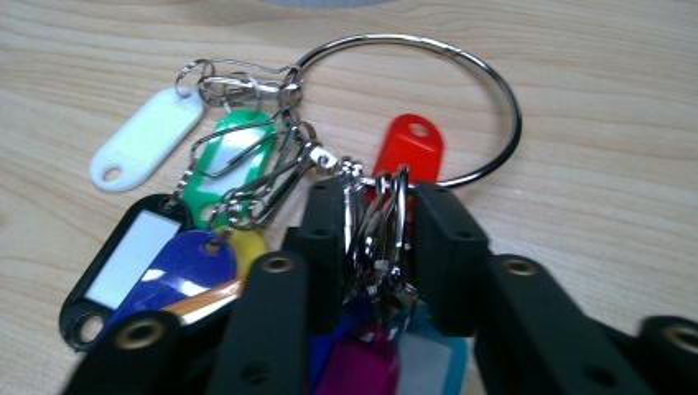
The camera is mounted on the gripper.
estimated depth of the spot at pixel (35,269): 106mm.
the spot at pixel (35,152) distance from viewpoint: 127mm.
spatial distance the spot at pixel (46,33) to the spot at pixel (35,269): 115mm.
the spot at pixel (46,33) depth estimate: 158mm.
front-most of the spot at pixel (66,303), the spot at pixel (652,97): The spot at pixel (66,303).
viewer distance to the spot at pixel (606,247): 112mm.
the spot at pixel (94,252) distance from viewpoint: 109mm.
